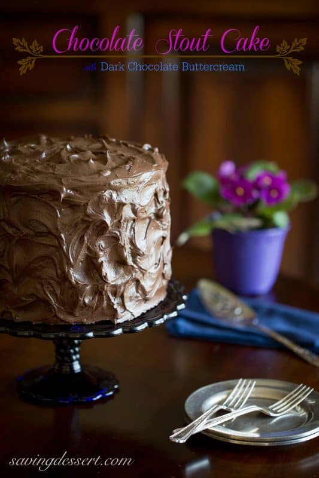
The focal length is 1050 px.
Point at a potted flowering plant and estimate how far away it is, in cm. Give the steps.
Position in the image: (246, 220)
Edge pixels: (242, 293), (251, 163)
Apparent size = √((251 - 242)² + (293 - 163)²) = 130 px
True size ≈ 18.1 cm
Distance from the camera = focal length × true size / apparent size = 1050 × 18.1 / 130 = 146.2 cm
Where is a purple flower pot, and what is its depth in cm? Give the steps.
Position in the image: (248, 259)
Edge pixels: (214, 268), (282, 248)
Apparent size = √((282 - 214)² + (268 - 248)²) = 71 px
True size ≈ 9.8 cm
Distance from the camera = focal length × true size / apparent size = 1050 × 9.8 / 71 = 144.9 cm
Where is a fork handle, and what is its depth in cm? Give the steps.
Position in the image: (215, 423)
Edge pixels: (170, 440), (257, 406)
Apparent size = √((257 - 170)² + (440 - 406)²) = 93 px
True size ≈ 8.9 cm
Distance from the camera = focal length × true size / apparent size = 1050 × 8.9 / 93 = 100.5 cm
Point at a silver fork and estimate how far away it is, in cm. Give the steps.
Position in the image: (268, 411)
Edge pixels: (171, 438), (312, 389)
Apparent size = √((312 - 171)² + (438 - 389)²) = 149 px
True size ≈ 15.1 cm
Distance from the camera = focal length × true size / apparent size = 1050 × 15.1 / 149 = 106.4 cm
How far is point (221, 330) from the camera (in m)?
1.287
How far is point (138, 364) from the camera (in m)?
1.194
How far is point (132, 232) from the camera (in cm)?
108.5
